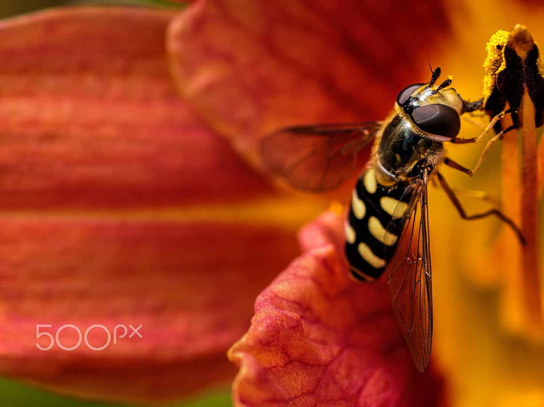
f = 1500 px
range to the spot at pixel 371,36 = 0.072 m
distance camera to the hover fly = 0.068 m
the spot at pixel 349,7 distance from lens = 0.072 m
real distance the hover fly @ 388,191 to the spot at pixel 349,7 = 0.010 m
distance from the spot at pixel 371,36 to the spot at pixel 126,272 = 0.016 m
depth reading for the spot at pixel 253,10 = 0.070 m
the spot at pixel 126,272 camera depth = 0.072 m
